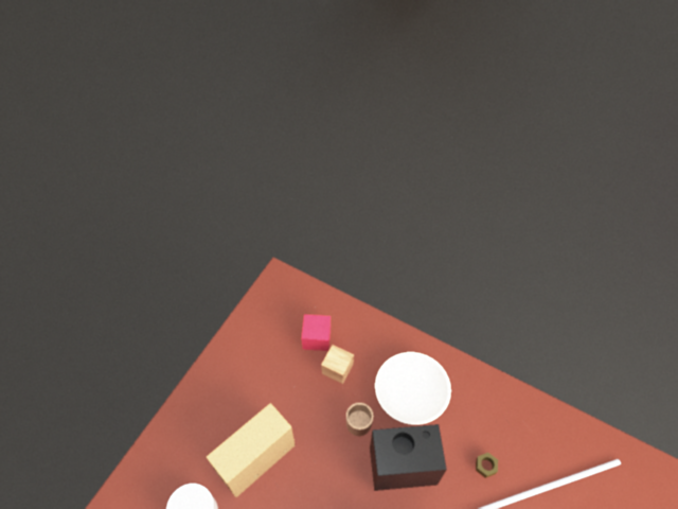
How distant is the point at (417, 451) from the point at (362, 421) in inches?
4.4 inches
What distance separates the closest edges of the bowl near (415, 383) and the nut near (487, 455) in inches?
2.7 inches
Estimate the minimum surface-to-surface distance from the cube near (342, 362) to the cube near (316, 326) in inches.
0.3 inches
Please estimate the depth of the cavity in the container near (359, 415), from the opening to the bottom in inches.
1.0 inches
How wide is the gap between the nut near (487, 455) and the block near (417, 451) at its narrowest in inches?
2.0 inches
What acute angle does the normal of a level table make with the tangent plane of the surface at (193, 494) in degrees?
90 degrees
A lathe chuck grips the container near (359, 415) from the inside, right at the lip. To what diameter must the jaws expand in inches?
1.2 inches
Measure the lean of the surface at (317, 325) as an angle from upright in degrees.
90 degrees
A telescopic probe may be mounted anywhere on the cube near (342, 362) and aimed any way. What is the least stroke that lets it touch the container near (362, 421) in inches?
1.7 inches
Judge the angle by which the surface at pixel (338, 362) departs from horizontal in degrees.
0 degrees
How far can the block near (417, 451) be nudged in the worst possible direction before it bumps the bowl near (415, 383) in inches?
0.7 inches
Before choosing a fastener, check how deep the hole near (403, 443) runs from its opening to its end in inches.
0.8 inches
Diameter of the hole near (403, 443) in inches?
1.1 inches
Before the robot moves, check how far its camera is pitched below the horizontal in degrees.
57 degrees
